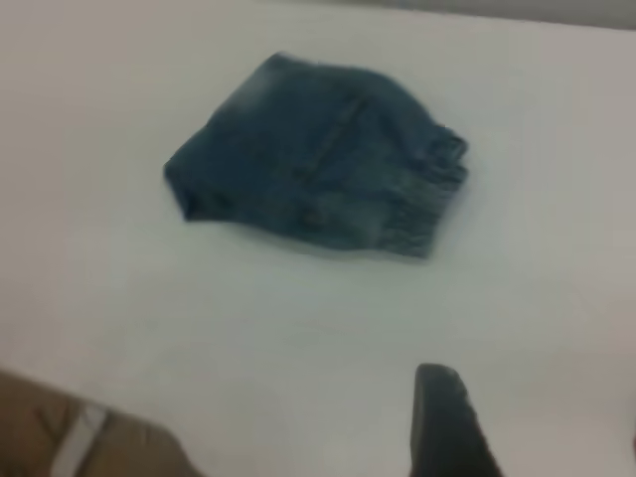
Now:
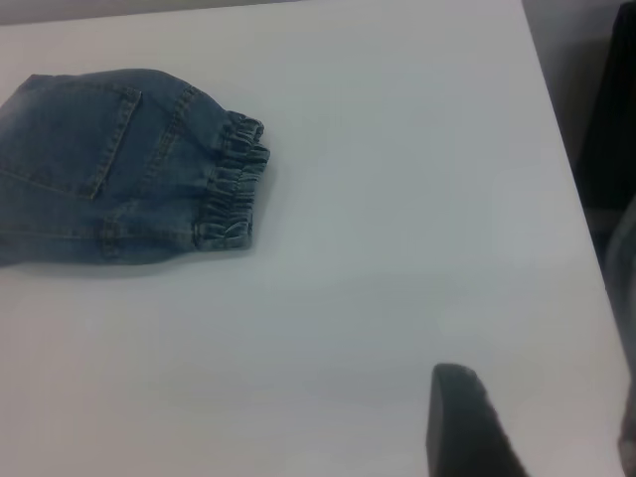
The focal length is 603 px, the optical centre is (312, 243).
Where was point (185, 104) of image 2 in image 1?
[402, 114]
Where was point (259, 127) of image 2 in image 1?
[464, 147]
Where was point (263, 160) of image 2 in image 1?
[459, 180]
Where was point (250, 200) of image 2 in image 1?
[438, 215]
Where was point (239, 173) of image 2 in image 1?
[434, 188]
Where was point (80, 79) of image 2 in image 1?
[317, 71]
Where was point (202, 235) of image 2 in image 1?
[388, 238]
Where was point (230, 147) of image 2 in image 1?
[431, 162]
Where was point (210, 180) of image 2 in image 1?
[407, 189]
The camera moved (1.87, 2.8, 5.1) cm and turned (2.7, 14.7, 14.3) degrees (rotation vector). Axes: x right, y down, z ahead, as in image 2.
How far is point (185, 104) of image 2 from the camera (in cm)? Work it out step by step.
In image 1: (402, 114)
Lens distortion: small
Without the rotation = (402, 114) rotated by (-2.7, -14.7, -14.3) degrees = (217, 144)
Shift in y = 144 - 104 = 40 px
Pixels from centre = 144 - 243 = -99 px
Depth = (focal length * move down - pixels from centre * move ahead) / shift = (603 * 2.8 - (-99) * 5.1) / 40 = (1688.4 - (-504.9)) / 40 = 2193.3 / 40 = 54.8 cm
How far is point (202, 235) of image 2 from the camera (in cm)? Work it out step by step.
In image 1: (388, 238)
Lens distortion: small
Without the rotation = (388, 238) rotated by (-2.7, -14.7, -14.3) degrees = (234, 267)
Shift in x = 234 - 202 = 32 px
Pixels from centre = 234 - 312 = -78 px
Depth = (focal length * move right - pixels from centre * move ahead) / shift = (603 * 1.87 - (-78) * 5.1) / 32 = (1127.61 - (-397.8)) / 32 = 1525.41 / 32 = 47.7 cm
